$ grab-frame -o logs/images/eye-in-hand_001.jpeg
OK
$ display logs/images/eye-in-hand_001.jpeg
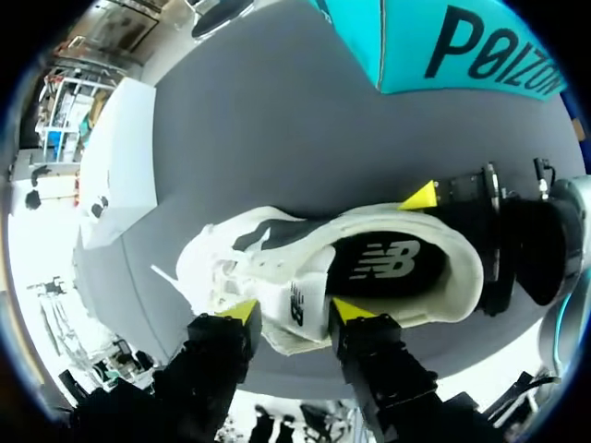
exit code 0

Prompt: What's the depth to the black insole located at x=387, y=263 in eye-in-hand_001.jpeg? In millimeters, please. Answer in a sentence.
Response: I'd say 145 mm.

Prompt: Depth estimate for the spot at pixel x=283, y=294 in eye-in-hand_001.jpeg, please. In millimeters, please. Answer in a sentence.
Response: I'd estimate 101 mm.

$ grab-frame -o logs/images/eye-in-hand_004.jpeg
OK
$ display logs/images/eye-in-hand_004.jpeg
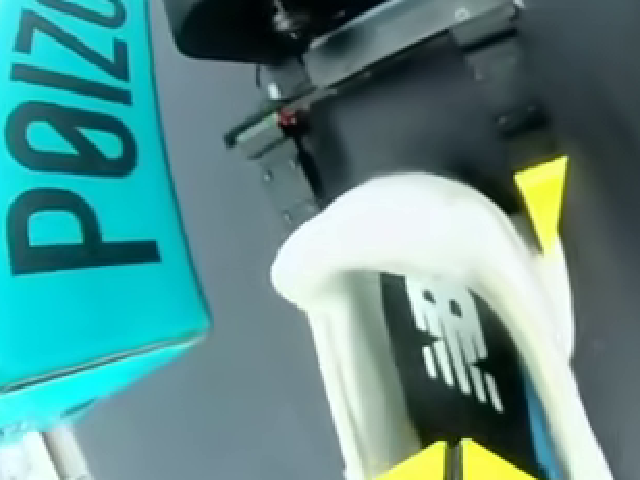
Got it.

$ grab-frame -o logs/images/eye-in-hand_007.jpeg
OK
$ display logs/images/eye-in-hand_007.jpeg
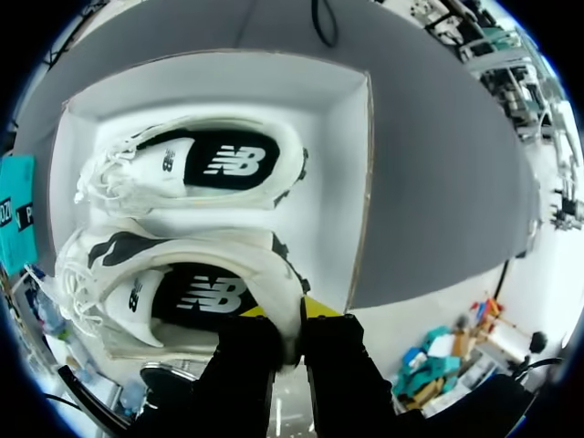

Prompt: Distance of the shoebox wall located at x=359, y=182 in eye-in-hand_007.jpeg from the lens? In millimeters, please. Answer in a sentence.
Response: The shoebox wall located at x=359, y=182 in eye-in-hand_007.jpeg sits about 149 mm away.

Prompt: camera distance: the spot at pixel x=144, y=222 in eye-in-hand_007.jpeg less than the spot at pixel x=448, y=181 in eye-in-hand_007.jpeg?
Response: Yes.

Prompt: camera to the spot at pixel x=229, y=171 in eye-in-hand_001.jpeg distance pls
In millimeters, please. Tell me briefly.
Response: 224 mm or so.

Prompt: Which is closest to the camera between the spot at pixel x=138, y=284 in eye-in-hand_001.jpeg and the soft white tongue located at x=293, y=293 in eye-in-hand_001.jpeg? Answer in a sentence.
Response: The soft white tongue located at x=293, y=293 in eye-in-hand_001.jpeg is nearer the lens.

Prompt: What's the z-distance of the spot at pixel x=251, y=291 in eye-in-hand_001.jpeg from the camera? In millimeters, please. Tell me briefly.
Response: Roughly 119 mm from the viewpoint.

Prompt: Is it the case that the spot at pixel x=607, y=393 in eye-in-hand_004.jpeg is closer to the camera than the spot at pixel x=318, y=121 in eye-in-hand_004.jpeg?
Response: Yes.

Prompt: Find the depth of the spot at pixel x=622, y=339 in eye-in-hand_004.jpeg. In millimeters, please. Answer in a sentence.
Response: That's 158 mm.

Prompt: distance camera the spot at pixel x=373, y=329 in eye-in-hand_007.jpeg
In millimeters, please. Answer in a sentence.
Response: The camera is 1314 mm from the spot at pixel x=373, y=329 in eye-in-hand_007.jpeg.

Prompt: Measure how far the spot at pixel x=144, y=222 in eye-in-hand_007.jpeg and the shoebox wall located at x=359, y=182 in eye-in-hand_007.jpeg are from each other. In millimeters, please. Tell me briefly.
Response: About 248 mm.

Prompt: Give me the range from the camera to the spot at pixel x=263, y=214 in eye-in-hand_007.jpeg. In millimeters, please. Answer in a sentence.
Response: The camera is 224 mm from the spot at pixel x=263, y=214 in eye-in-hand_007.jpeg.

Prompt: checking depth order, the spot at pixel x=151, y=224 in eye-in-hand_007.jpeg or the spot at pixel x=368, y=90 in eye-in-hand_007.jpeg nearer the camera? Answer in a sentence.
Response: The spot at pixel x=368, y=90 in eye-in-hand_007.jpeg sits closer.

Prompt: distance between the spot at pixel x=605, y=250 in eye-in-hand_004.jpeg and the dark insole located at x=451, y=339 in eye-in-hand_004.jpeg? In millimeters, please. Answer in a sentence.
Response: They're about 82 mm apart.

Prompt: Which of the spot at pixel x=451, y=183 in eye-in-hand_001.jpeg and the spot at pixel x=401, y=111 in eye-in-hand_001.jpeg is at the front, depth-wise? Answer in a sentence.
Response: The spot at pixel x=451, y=183 in eye-in-hand_001.jpeg is nearer the lens.

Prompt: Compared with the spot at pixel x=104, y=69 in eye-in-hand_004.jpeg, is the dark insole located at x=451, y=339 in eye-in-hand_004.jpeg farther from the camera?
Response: No.

